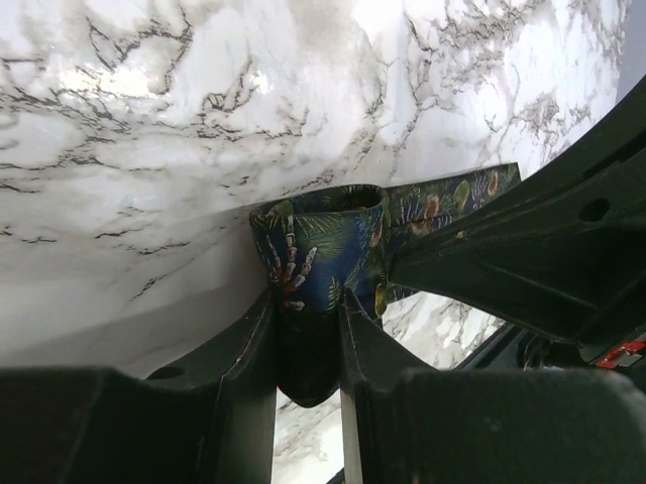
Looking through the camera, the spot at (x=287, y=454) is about 19.4 centimetres away.
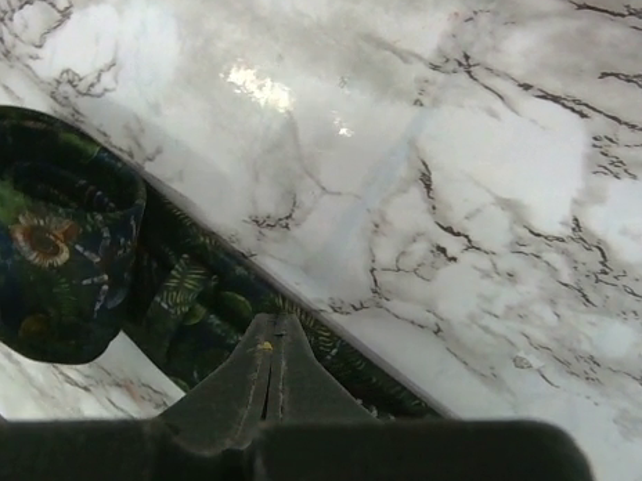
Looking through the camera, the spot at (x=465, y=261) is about 14.9 centimetres away.
